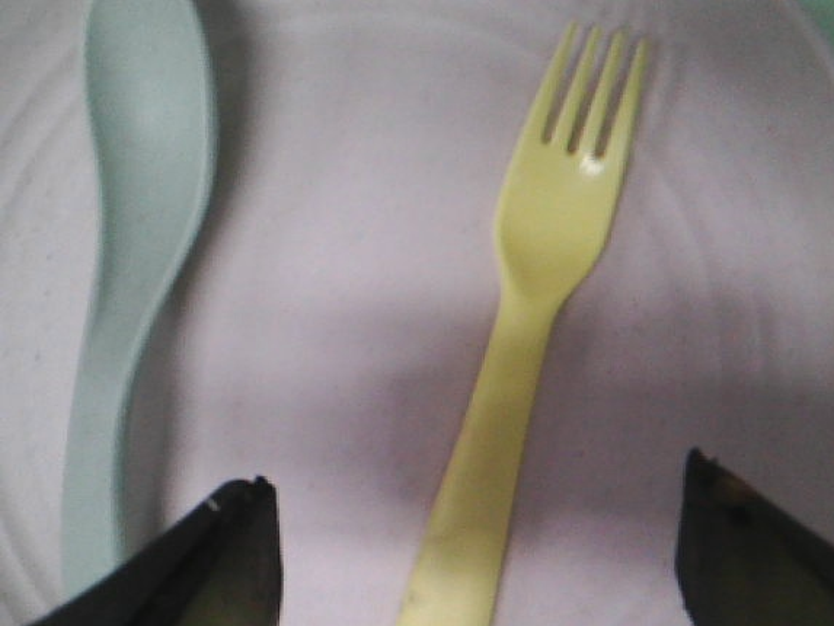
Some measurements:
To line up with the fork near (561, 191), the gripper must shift right.
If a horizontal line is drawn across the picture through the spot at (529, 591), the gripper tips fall above it.
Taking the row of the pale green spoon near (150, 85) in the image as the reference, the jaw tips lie below it.
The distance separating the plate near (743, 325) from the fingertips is 84mm.
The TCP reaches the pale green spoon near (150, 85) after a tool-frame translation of 76mm left, 65mm up and 80mm forward.
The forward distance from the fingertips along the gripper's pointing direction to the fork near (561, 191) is 64mm.
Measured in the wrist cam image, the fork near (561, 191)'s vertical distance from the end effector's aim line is 44mm up.
